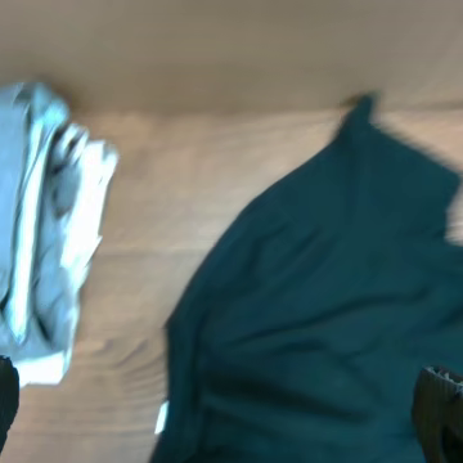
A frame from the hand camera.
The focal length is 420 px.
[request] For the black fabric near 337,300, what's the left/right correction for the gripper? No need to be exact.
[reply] 5 in to the right
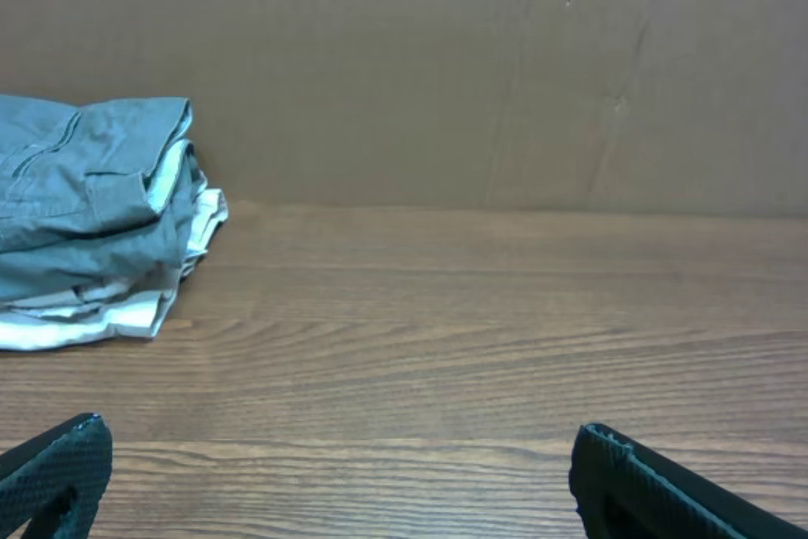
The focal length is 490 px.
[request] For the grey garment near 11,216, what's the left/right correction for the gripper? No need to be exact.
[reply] 9 in to the left
